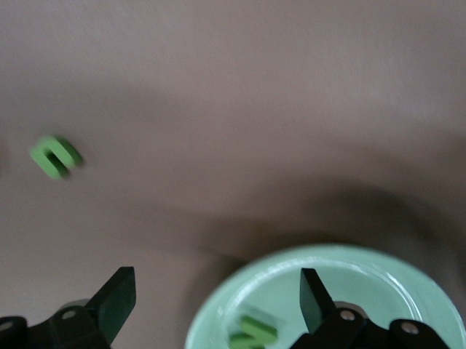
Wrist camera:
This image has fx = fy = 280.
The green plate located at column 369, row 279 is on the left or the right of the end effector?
I'd say right.
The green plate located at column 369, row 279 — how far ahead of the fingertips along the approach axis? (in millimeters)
Something like 40 mm.
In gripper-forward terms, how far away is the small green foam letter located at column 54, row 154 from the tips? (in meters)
0.037 m more.
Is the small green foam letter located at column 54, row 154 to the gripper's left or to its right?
I'm going with left.
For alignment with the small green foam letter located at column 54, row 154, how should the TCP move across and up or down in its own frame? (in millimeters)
Move 115 mm to the left and 75 mm up.
